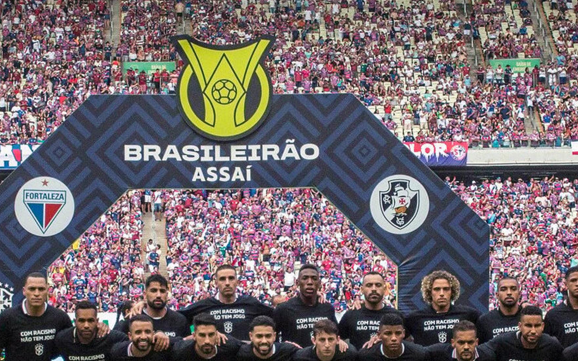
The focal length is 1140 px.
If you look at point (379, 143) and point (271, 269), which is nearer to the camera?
point (379, 143)

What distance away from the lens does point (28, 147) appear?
42.5 m

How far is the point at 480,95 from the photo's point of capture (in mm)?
47428

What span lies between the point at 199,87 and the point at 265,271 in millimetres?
25661

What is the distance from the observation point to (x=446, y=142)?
4343 cm

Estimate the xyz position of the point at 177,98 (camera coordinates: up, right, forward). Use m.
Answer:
(0.92, -1.25, 13.00)

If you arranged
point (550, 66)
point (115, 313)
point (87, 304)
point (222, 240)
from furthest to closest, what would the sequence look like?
point (550, 66) > point (222, 240) > point (115, 313) > point (87, 304)

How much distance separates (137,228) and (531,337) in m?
31.3

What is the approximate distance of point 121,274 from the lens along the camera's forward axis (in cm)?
3755

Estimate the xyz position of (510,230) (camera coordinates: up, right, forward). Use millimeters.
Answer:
(-1793, 7936, 41093)

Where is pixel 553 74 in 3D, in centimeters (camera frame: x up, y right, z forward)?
(443, 1109, 4855)

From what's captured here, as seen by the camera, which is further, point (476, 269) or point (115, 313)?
point (115, 313)

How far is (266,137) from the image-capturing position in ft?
42.6

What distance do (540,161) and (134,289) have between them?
16912 mm

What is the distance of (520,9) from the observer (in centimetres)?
5241

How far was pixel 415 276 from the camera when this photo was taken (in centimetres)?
1280

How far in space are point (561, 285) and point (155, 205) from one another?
1473 cm

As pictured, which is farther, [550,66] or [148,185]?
[550,66]

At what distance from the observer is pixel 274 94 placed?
1274 centimetres

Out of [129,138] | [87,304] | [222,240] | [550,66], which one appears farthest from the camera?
[550,66]

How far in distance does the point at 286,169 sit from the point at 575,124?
34.4 m

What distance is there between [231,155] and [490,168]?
32490 mm

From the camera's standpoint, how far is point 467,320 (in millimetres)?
10365
